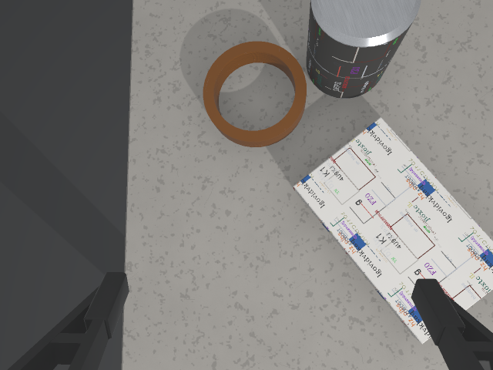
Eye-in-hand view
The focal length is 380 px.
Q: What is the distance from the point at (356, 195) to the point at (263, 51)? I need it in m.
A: 0.157
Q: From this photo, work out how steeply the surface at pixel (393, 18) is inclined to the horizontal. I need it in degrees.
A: 0
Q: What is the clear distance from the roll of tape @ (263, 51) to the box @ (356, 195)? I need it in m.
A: 0.044
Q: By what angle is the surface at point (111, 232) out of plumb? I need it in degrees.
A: 90
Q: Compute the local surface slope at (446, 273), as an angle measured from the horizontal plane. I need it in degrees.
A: 0
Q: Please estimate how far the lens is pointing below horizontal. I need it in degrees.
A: 80
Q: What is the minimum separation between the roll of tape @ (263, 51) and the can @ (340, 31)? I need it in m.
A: 0.007
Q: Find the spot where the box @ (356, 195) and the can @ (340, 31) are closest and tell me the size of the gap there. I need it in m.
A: 0.030
